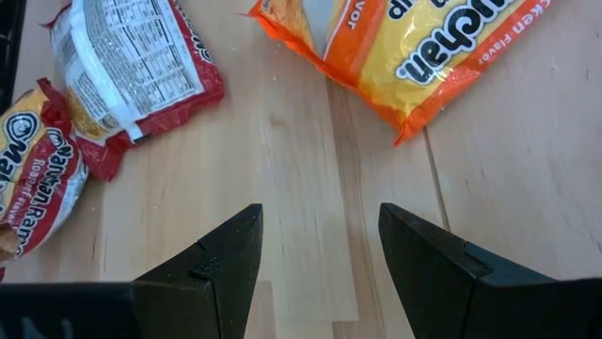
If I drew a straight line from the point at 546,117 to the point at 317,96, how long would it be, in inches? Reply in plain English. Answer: Straight-line distance, the point at 546,117 to the point at 317,96: 4.1 inches.
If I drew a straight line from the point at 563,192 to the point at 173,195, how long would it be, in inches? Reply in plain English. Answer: Straight-line distance, the point at 563,192 to the point at 173,195: 7.7 inches.
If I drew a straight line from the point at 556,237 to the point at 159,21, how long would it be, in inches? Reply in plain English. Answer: Straight-line distance, the point at 556,237 to the point at 159,21: 9.0 inches.
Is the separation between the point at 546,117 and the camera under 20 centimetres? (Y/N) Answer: Y.
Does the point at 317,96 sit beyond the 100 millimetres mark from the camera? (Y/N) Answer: Y.
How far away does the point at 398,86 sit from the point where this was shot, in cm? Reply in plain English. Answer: The point at 398,86 lies at roughly 12.9 centimetres from the camera.
